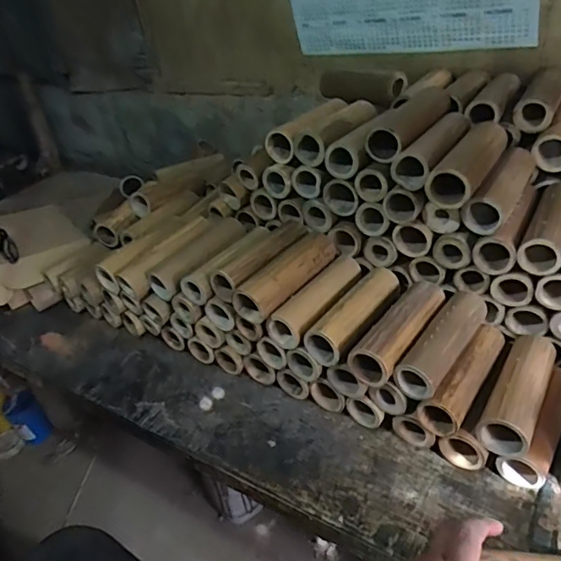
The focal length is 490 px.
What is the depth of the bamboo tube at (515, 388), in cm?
61.5
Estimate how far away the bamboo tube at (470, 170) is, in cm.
66.4
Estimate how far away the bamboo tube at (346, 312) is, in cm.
68.9
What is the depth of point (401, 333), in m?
0.62
